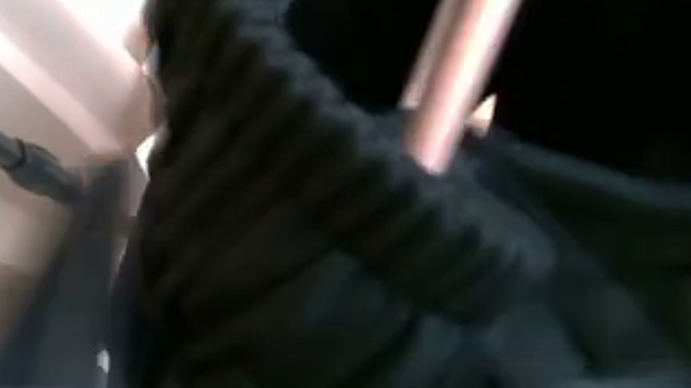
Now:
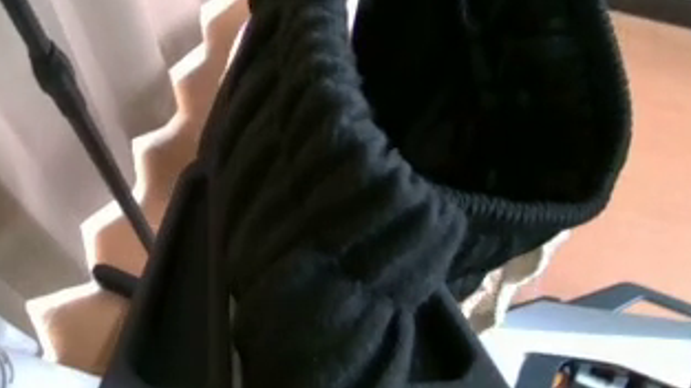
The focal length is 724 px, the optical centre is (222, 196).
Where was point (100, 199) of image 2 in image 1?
hidden
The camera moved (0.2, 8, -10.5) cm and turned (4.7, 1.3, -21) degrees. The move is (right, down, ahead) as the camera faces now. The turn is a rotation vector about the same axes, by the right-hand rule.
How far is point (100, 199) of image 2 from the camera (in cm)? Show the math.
Match in image 1: hidden, so can't triangulate
Depth by eye: about 140.7 cm
